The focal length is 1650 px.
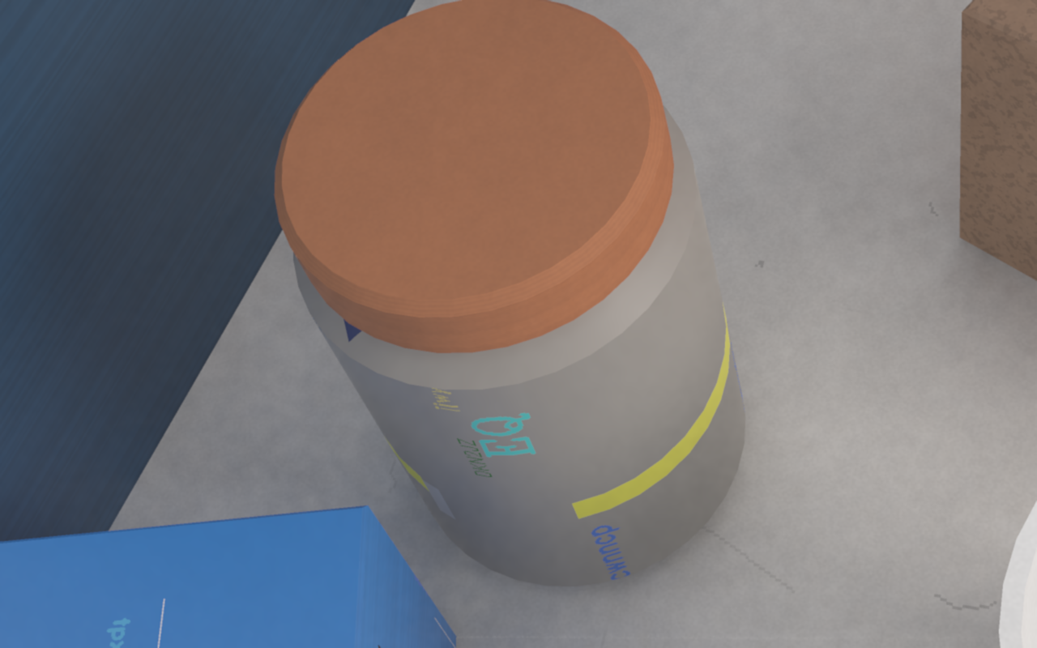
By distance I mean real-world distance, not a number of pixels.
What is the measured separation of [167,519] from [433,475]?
0.094 meters

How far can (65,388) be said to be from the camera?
350 mm

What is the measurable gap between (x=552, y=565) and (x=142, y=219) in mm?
118

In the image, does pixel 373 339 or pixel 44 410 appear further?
pixel 44 410

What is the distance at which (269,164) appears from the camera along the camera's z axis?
15.74 inches

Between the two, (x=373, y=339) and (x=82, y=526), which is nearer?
(x=373, y=339)

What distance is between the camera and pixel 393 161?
0.896 feet

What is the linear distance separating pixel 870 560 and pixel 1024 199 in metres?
0.080

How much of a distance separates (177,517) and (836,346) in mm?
153

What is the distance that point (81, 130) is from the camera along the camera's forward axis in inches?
13.16

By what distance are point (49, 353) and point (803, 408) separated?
0.159 meters

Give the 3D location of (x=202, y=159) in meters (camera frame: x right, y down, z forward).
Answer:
(-0.072, -0.037, 0.375)

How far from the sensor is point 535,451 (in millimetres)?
289

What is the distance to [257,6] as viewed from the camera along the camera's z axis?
1.244 feet

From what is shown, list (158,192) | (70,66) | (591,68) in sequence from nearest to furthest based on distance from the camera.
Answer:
(591,68)
(70,66)
(158,192)

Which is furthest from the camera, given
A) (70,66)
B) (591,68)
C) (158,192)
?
(158,192)

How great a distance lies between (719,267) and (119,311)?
0.442 feet

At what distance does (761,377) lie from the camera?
1.184 feet

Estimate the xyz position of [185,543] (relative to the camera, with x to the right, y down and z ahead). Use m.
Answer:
(-0.059, 0.039, 0.294)

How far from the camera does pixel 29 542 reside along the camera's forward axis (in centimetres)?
30.2

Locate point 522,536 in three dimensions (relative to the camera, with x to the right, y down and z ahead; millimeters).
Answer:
(1, 41, 319)

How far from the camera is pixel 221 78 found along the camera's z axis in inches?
14.70

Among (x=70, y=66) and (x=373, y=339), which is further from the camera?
(x=70, y=66)
